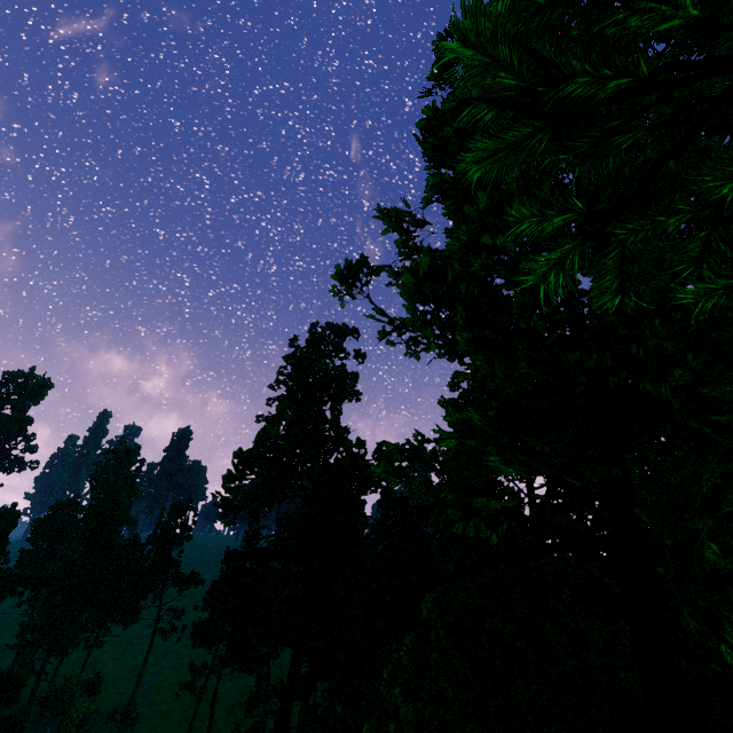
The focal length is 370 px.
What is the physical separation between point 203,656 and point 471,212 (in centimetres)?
9379

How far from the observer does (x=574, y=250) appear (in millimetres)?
1960

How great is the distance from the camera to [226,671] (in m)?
66.8

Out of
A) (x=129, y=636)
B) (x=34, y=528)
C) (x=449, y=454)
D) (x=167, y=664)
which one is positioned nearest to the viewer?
(x=449, y=454)

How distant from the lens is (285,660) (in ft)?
237

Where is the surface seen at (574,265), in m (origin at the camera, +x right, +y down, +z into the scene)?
(1.11, -0.54, 1.95)

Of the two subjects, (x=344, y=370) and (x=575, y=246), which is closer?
(x=575, y=246)

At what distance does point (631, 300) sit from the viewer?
1.79m

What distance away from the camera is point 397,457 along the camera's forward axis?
8.23m

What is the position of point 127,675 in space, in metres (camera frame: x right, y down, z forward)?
(-43.21, 55.85, 66.31)

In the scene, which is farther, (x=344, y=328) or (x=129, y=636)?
(x=129, y=636)

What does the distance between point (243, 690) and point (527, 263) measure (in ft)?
281

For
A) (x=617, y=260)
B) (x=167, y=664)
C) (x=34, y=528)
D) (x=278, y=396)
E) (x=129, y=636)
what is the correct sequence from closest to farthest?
1. (x=617, y=260)
2. (x=278, y=396)
3. (x=34, y=528)
4. (x=167, y=664)
5. (x=129, y=636)

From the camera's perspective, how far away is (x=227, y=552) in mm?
60406

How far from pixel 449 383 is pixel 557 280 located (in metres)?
18.0

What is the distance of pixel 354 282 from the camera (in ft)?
42.4

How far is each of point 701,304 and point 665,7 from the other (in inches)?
50.4

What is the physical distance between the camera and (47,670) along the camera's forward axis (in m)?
65.2

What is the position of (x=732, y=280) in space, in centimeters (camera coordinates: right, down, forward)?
(159, -37, 159)

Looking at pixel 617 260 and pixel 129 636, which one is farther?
pixel 129 636

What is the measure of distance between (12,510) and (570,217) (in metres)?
93.3

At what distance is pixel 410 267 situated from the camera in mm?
15281

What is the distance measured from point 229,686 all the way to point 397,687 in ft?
242
